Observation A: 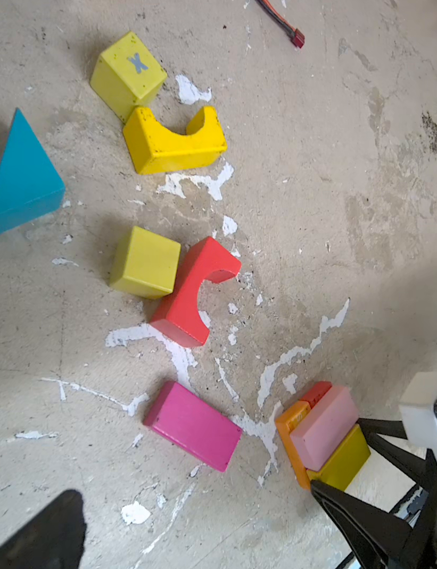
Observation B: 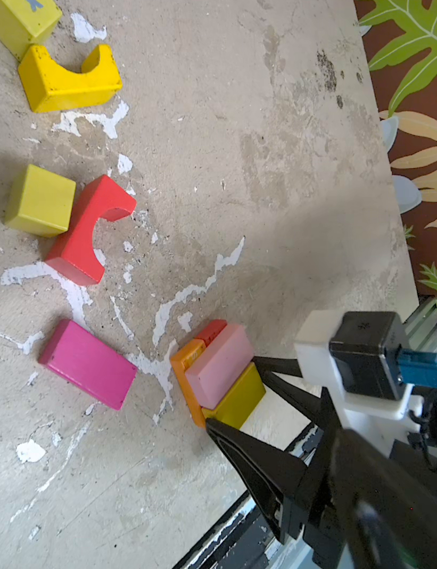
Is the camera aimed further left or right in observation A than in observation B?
Left
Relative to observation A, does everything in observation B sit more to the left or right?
Left
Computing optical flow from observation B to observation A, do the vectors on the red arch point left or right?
Right
